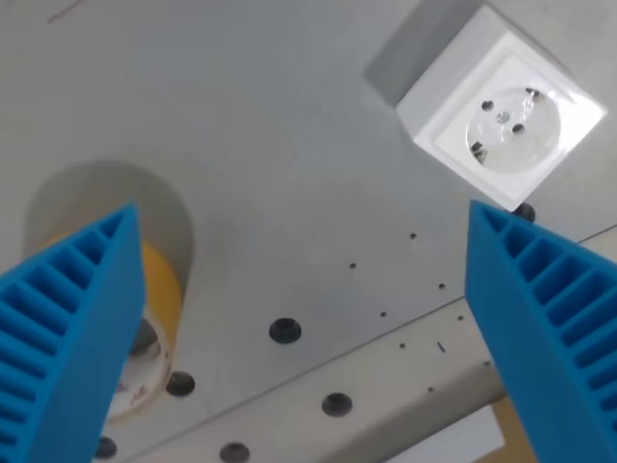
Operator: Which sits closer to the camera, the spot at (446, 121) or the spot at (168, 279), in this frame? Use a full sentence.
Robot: Looking at the spot at (446, 121) and the spot at (168, 279), what sits nearer the lens is the spot at (446, 121).
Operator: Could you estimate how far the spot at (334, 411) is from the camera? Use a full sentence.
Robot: In this image, the depth of the spot at (334, 411) is roughly 0.49 meters.
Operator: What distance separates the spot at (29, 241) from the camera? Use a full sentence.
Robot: From the lens, the spot at (29, 241) is about 0.43 meters away.
